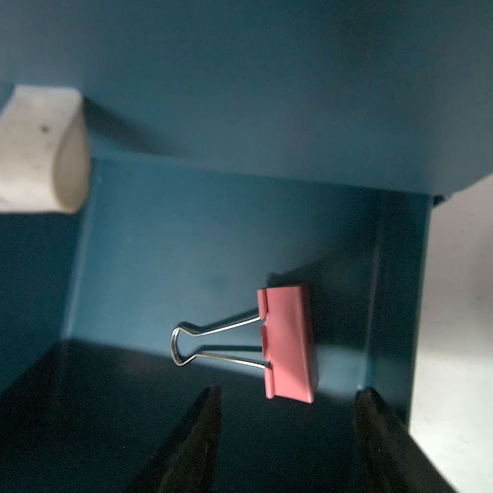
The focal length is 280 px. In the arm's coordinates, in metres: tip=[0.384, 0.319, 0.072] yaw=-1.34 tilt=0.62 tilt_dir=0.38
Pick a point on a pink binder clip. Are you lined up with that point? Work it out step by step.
Pink binder clip: at (288, 365)
Where the gripper would land if lowered vertically: (295, 369)
Gap right in the image ≈ -0.003 m
Gap up in the image ≈ 0.002 m
Image right, in the arm's axes = (cos(yaw), sin(yaw)) = (cos(-1.34), sin(-1.34)) = (0.229, -0.973)
Image up, in the arm's axes = (-sin(yaw), cos(yaw)) = (0.973, 0.229)
Move = gap right × image right + gap up × image up = -0.003 × (0.229, -0.973) + 0.002 × (0.973, 0.229) = (0.001, 0.003) m
New position = tip + move = (0.384, 0.319) + (0.001, 0.003) = (0.385, 0.322) m
Distance to move = √(0.001² + 0.003²) = 0.003 m
Lined up (within 0.02 m)? 0.003 < 0.02, so yes
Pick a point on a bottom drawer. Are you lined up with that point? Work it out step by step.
Bottom drawer: at (58, 394)
Where the gripper would land if lowered vertically: (295, 369)
Gap right in the image ≈ -0.141 m
Gap up in the image ≈ -0.022 m
Image right, in the arm's axes = (cos(yaw), sin(yaw)) = (cos(-1.34), sin(-1.34)) = (0.229, -0.973)
Image up, in the arm's axes = (-sin(yaw), cos(yaw)) = (0.973, 0.229)
Move = gap right × image right + gap up × image up = -0.141 × (0.229, -0.973) + (-0.022) × (0.973, 0.229) = (-0.054, 0.132) m
New position = tip + move = (0.384, 0.319) + (-0.054, 0.132) = (0.330, 0.451) m
Distance to move = √((-0.054)² + 0.132²) = 0.143 m
Lined up (within 0.02 m)? 0.143 ≥ 0.02, so no
